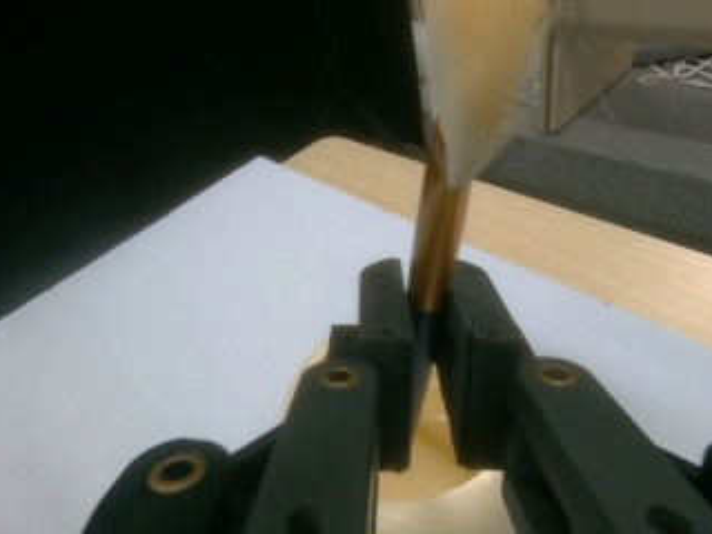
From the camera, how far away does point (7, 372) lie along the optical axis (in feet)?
1.25

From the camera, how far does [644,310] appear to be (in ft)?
1.06

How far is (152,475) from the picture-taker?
0.06 meters

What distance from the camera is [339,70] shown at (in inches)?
55.95

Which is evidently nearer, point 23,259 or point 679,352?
point 679,352

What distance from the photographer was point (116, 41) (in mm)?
922

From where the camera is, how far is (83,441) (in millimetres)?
318

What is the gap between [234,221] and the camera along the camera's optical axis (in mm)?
470

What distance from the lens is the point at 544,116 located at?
5.778ft

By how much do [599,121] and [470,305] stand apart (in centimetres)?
201.6

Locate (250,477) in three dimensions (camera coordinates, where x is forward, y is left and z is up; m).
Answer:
(0.062, 0.013, -0.027)

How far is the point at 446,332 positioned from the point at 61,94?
101.3 centimetres

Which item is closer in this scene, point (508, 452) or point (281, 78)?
point (508, 452)

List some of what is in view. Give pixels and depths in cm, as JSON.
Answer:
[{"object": "pot", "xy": [426, 468], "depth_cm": 24.9}]

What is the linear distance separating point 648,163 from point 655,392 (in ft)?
5.19

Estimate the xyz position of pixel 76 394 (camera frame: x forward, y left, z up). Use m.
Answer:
(0.349, 0.198, -0.091)

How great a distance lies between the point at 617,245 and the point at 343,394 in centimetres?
37.2

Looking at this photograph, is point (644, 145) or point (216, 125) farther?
point (644, 145)
